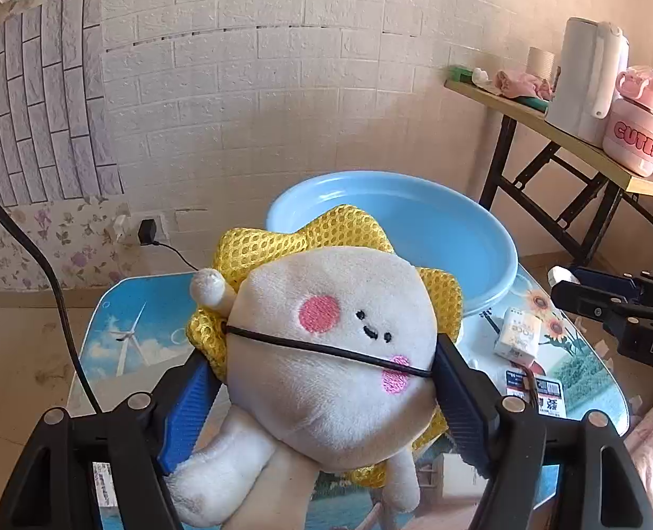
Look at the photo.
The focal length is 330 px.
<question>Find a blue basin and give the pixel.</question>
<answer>(455, 235)</answer>
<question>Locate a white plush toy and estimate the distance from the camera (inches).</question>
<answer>(322, 363), 3.4 in</answer>
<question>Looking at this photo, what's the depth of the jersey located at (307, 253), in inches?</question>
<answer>This photo doesn't show any jersey.</answer>
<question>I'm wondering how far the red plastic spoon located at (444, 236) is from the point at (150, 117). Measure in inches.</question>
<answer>The camera can't see the red plastic spoon from here.</answer>
